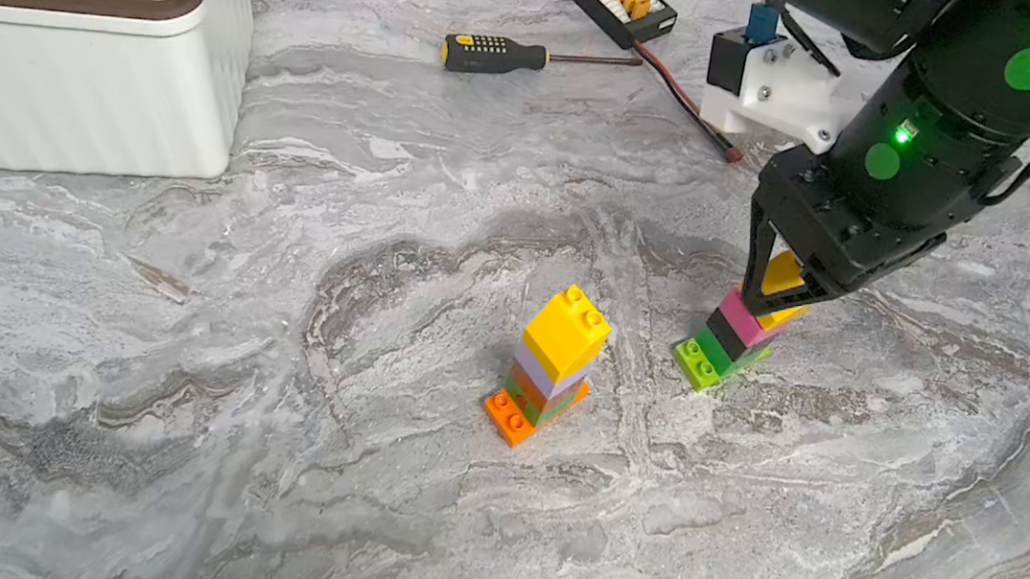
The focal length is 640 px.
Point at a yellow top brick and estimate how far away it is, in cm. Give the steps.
Location: (567, 335)
Opposite edges: (536, 359), (596, 309)
Size in pixels = sqrt((596 - 536)^2 + (359 - 309)^2) = 78 px
True size ≈ 4.0 cm
Distance = focal length * true size / size in pixels = 640 * 4.0 / 78 = 32.8 cm
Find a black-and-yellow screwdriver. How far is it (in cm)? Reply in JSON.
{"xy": [472, 52], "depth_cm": 54.4}
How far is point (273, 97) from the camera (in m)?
0.509
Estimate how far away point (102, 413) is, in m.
0.368
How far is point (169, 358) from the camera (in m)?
0.390
